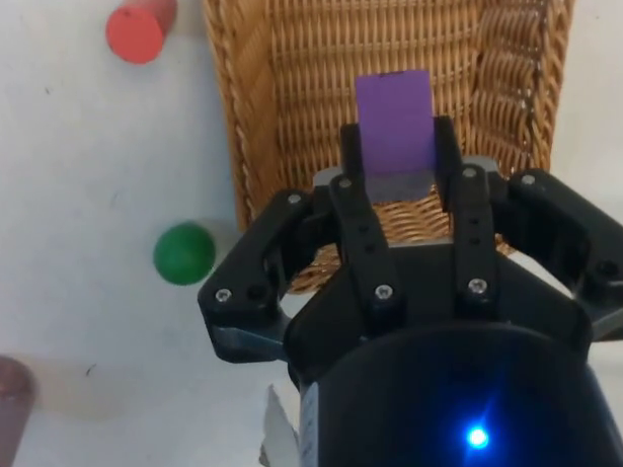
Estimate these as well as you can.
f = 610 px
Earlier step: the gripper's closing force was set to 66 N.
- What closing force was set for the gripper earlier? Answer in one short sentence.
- The closing force was set to 66 N.
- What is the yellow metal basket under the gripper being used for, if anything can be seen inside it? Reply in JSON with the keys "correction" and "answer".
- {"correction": "The basket is brown and woven, not yellow metal.", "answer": "No use is clear, as the part of the basket in view looks empty."}
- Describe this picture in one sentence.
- A black robotic gripper holds a purple block over a brown woven basket on a pale surface, with a red object and a round-looking green object to the left.
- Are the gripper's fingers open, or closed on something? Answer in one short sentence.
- The gripper is closed on an object.
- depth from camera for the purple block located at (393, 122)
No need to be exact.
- 208 mm
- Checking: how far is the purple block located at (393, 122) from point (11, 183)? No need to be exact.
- 319 mm
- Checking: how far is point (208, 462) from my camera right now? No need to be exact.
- 607 mm
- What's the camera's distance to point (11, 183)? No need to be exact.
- 426 mm
